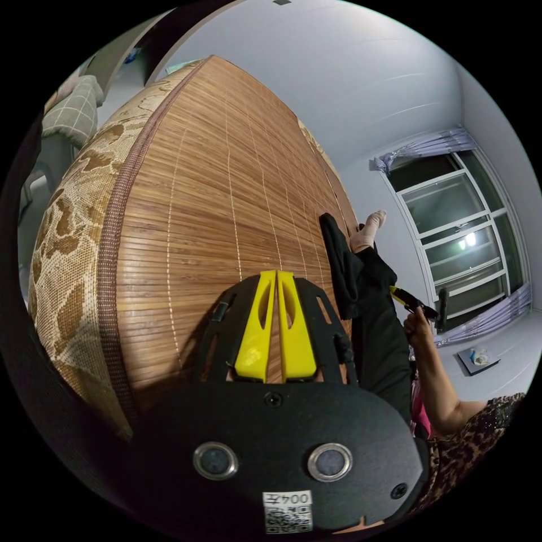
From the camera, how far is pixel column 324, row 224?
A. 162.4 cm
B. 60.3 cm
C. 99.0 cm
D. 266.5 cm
B
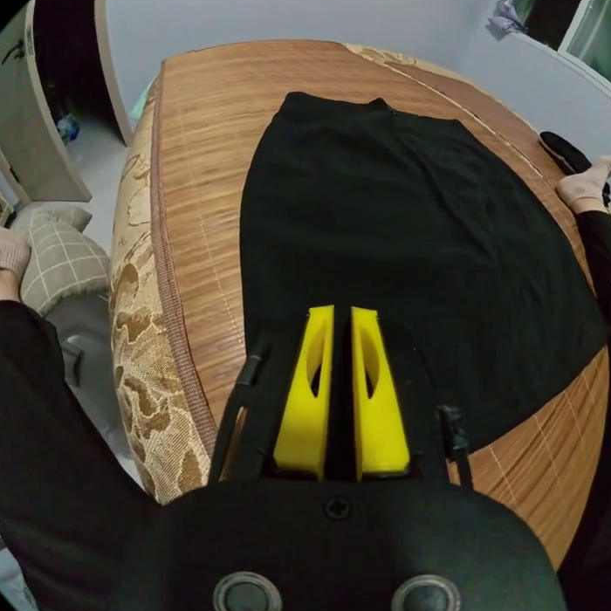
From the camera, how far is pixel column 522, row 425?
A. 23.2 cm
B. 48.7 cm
A
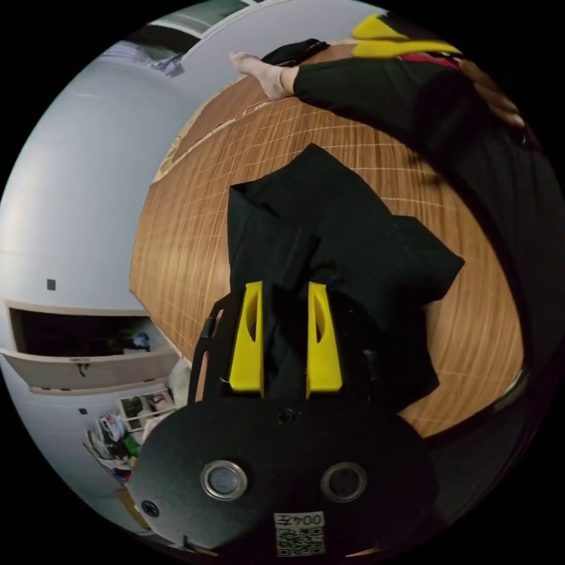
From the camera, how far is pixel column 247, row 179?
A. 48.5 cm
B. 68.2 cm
A
